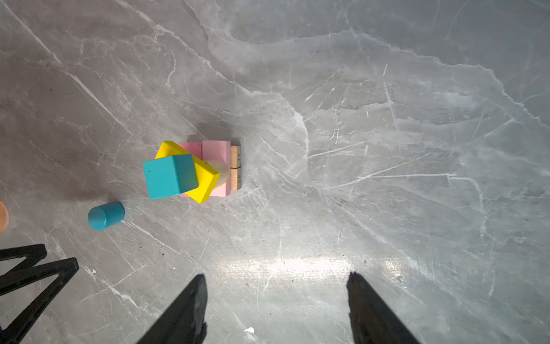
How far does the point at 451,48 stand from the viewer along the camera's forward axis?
21.9cm

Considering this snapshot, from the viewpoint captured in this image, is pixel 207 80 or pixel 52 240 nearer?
pixel 207 80

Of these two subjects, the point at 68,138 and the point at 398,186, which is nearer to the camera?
the point at 398,186

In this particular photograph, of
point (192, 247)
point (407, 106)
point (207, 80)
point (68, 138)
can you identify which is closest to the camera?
point (407, 106)

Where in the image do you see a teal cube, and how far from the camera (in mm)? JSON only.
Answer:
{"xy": [169, 176], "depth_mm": 181}

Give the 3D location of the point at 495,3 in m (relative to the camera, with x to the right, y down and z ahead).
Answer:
(0.219, -0.157, 0.208)

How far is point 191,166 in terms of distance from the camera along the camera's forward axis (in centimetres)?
20.3

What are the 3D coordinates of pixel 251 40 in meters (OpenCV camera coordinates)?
(-0.028, -0.149, 0.259)

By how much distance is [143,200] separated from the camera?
0.313 metres

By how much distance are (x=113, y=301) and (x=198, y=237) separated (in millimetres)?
175

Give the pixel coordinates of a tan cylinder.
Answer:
(220, 171)

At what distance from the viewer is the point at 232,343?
12.19 inches

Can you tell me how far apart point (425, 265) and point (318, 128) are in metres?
0.186

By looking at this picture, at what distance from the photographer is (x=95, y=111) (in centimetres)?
31.3

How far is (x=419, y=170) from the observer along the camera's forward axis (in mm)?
239

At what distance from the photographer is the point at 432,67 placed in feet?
0.738

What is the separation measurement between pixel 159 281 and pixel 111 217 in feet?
0.349

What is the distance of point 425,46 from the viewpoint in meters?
0.224

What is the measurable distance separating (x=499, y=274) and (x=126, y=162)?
1.527 feet
